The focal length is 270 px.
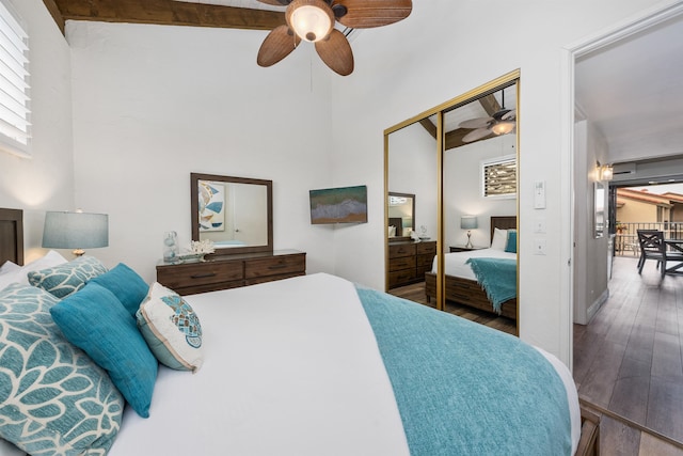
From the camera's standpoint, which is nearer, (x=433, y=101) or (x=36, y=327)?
(x=36, y=327)

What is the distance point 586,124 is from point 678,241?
417 cm

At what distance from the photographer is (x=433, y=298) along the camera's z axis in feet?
8.79

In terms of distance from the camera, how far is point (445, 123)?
2441 mm

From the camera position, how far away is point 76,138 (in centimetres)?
233

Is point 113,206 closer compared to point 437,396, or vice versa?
point 437,396

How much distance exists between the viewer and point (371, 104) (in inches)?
129

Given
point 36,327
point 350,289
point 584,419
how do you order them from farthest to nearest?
point 350,289 → point 584,419 → point 36,327

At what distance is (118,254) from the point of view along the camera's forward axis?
2518 millimetres

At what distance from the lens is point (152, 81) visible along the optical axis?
8.74 ft

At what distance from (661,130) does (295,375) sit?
545cm

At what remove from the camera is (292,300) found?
1596mm

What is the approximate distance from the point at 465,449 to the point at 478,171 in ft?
7.05

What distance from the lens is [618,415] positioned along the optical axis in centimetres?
151

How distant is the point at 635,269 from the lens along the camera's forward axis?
17.5ft

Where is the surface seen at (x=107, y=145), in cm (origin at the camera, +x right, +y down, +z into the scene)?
(-217, -76, 246)

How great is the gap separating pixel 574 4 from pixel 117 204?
3833mm

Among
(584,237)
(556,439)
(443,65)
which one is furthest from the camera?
(584,237)

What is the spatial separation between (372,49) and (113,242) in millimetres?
3485

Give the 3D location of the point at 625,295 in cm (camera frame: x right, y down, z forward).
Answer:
(390, 92, 364)

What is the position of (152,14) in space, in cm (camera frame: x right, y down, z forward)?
(-190, -214, 265)

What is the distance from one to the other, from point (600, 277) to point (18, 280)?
5.09 meters

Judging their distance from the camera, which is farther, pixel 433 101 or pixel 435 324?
pixel 433 101
